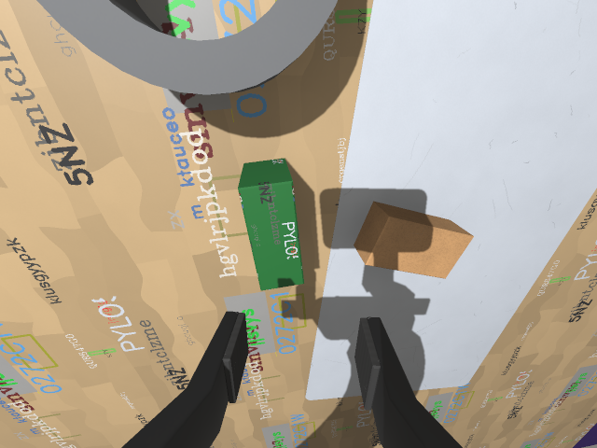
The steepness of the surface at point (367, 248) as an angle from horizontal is 89 deg.
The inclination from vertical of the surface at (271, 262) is 90 deg.
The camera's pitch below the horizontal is 61 deg.
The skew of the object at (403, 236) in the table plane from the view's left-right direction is 17 deg.
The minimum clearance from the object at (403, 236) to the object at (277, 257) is 45 millimeters.
